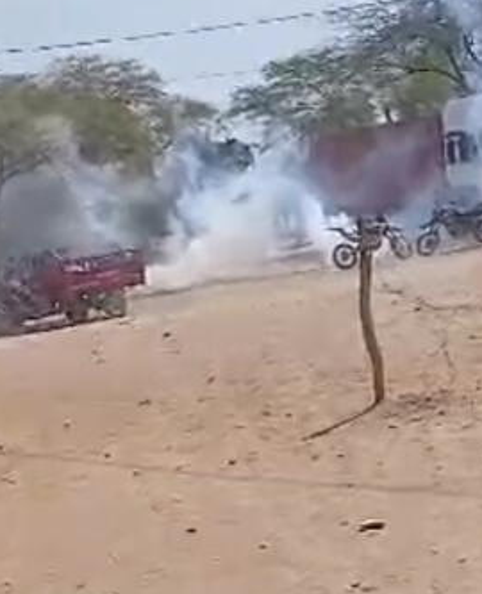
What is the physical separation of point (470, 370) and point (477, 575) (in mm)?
6696

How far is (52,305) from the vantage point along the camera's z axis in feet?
102

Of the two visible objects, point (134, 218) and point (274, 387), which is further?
point (134, 218)

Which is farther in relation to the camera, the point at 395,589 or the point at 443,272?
the point at 443,272

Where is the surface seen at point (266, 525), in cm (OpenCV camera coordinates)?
(12, 102, 840)

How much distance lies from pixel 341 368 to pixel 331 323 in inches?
154

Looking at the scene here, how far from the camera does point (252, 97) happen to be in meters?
51.6

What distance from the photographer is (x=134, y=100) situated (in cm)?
4686

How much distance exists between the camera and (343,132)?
144ft

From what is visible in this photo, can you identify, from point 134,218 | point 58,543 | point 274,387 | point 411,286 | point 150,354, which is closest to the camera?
point 58,543

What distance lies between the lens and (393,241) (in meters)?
33.5

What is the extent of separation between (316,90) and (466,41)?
15.4 feet

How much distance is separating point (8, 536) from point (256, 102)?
1689 inches

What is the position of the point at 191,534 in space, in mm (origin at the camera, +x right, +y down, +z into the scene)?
(-217, 1059, 8396)

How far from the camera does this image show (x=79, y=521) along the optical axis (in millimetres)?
9210

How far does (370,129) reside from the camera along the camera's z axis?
4315 cm

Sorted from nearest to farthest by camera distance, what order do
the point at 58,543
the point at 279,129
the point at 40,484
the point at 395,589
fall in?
the point at 395,589
the point at 58,543
the point at 40,484
the point at 279,129

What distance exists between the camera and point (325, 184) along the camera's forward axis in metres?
43.1

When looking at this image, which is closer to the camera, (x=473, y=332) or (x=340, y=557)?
(x=340, y=557)

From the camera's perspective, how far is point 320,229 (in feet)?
138

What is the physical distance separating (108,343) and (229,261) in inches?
765

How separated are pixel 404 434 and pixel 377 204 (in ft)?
101

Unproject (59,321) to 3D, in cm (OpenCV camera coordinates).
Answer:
(-295, 40, 3069)
